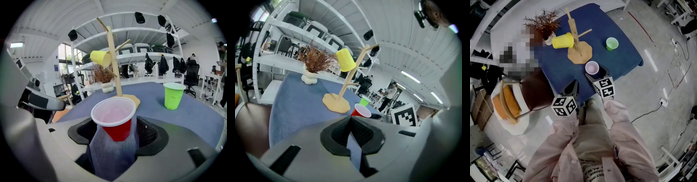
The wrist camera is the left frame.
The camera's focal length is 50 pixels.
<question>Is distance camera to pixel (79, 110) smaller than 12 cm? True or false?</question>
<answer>false</answer>
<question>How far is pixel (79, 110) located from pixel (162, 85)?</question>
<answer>A string stretched from pixel (79, 110) to pixel (162, 85) would measure 56.6 cm.</answer>
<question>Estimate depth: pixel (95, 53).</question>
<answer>In camera coordinates, pixel (95, 53) has a depth of 18.0 cm.</answer>
